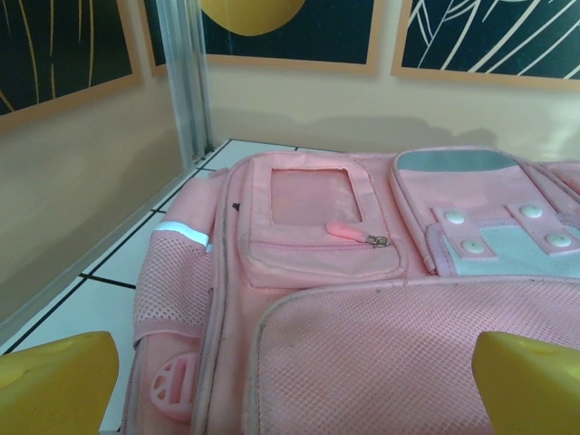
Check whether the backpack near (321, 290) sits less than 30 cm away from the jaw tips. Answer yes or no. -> yes
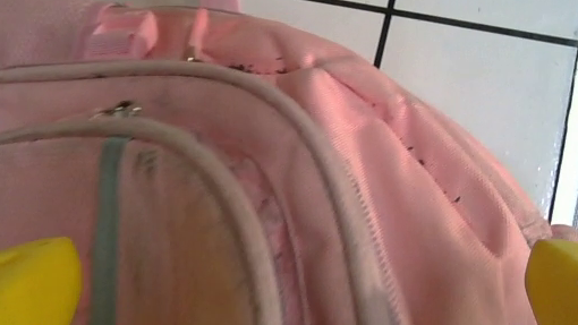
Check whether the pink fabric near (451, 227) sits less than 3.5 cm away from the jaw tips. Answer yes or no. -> no
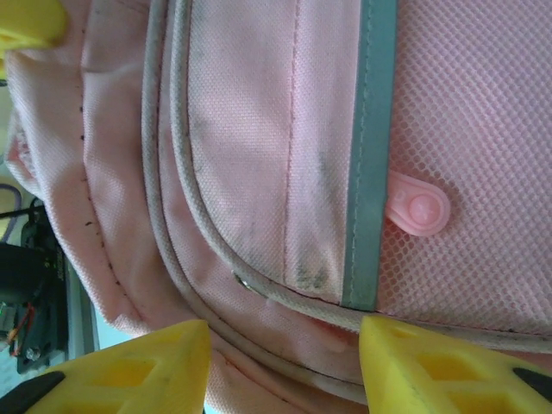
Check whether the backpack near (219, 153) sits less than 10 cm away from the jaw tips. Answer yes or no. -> yes
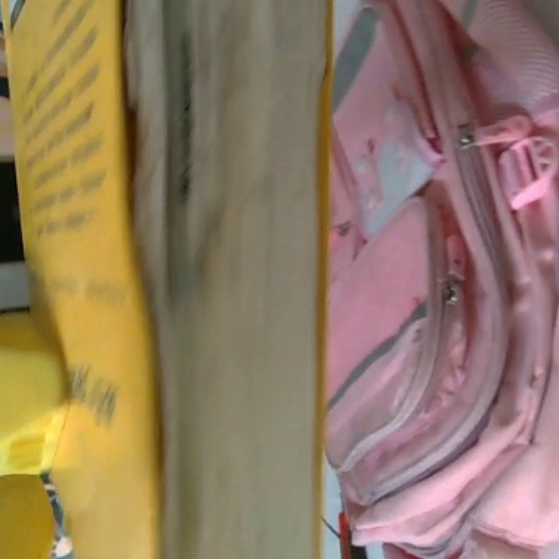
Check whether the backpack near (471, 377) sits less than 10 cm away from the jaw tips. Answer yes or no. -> no
